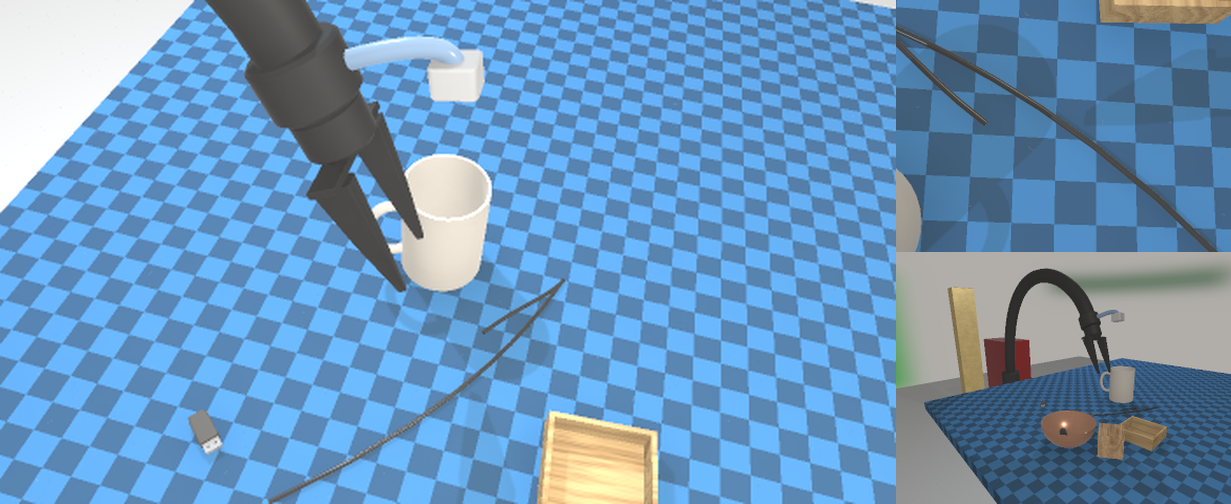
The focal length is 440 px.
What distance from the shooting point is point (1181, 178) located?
29.2 cm

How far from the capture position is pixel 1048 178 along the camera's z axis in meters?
0.272

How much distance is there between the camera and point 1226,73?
12.31 inches

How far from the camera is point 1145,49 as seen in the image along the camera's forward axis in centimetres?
30.2

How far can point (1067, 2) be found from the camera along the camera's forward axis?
0.968ft

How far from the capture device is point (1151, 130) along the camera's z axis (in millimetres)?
293
